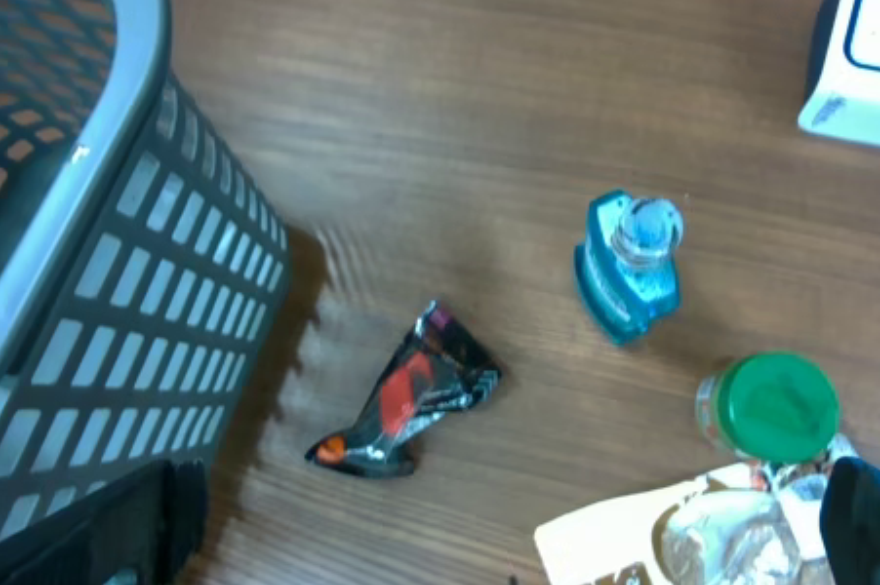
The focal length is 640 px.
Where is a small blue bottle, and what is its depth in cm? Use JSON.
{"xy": [635, 227], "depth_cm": 30.9}
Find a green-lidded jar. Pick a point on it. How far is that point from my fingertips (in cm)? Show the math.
Where the fingertips would meet: pixel (502, 494), depth ≈ 9.5 cm
Green-lidded jar: pixel (765, 406), depth ≈ 37.5 cm
Forward = object depth − fingertip depth = 37.5 − 9.5 = 28.0 cm
Right of the fingertips ≈ 15.4 cm
Down from the fingertips ≈ 4.7 cm
Straight-line distance = √(forward² + right² + down²) = √(28.0² + 15.4² + 4.7²) = 32.3 cm
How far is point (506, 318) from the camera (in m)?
0.477
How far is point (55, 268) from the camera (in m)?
0.205
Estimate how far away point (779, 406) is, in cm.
37.4
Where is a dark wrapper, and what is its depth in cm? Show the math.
Pixel: (440, 377)
Opposite edges: (356, 474), (470, 336)
Size in pixels = √((470 − 356)² + (474 − 336)²) = 179 px
Actual size ≈ 12.2 cm
Depth = focal length × actual size / size in pixels = 640 × 12.2 / 179 = 43.6 cm
